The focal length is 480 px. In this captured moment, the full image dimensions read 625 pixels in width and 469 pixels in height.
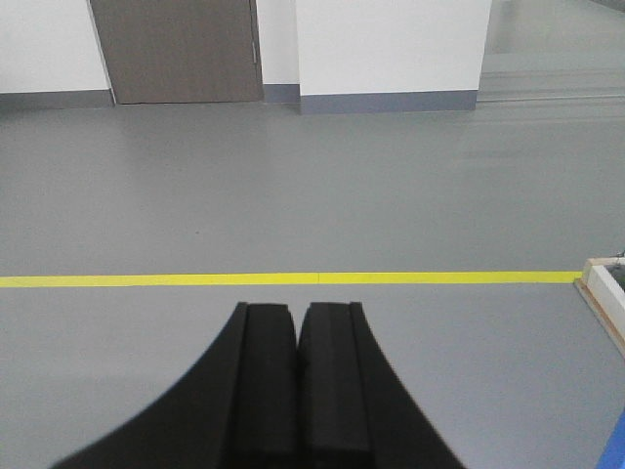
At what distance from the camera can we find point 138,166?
2227 millimetres

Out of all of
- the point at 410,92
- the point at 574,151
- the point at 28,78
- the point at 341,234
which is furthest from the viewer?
the point at 28,78

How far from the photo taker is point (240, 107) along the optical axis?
9.244 feet

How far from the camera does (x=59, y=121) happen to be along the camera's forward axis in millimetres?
2770

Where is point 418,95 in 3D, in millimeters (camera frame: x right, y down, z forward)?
(627, -627, 2584)

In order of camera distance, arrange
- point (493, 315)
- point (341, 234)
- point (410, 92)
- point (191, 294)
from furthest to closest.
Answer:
point (410, 92) → point (341, 234) → point (191, 294) → point (493, 315)

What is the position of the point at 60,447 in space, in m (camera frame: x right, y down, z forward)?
(-0.520, 0.506, 1.049)

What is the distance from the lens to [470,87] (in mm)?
2555

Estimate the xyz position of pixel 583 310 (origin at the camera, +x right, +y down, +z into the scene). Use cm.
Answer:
(76.3, 26.3, 131.4)

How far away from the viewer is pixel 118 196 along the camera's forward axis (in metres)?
1.987

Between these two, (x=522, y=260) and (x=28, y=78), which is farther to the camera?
(x=28, y=78)

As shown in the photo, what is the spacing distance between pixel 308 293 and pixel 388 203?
1.899 feet

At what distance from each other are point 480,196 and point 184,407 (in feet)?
6.182

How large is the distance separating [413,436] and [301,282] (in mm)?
1384

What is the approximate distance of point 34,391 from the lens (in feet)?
3.858

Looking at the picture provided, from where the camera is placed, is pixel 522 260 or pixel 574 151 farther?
pixel 574 151

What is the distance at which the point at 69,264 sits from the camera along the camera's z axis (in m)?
1.614

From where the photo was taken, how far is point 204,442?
81 mm

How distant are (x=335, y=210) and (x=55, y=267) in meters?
0.978

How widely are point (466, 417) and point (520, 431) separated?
110mm

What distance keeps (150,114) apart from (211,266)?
1.538m

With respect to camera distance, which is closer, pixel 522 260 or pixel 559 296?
pixel 559 296

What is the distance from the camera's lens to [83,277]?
1.551 m
